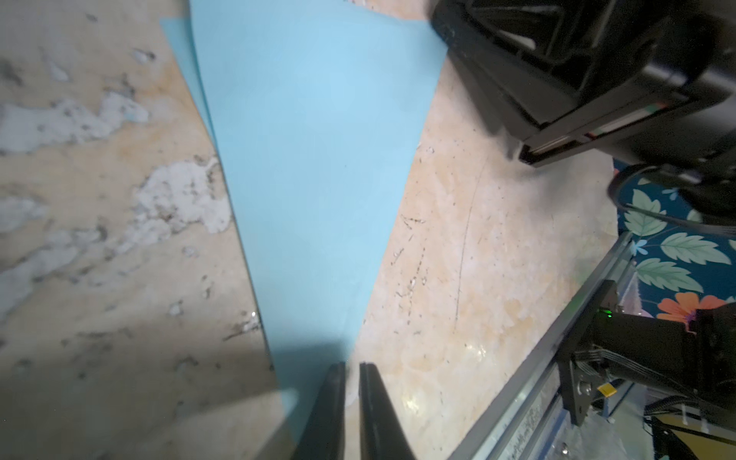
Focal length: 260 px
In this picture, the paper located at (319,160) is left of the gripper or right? Left.
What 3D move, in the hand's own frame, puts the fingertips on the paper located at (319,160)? Left 0.014 m, up 0.067 m, forward 0.035 m.
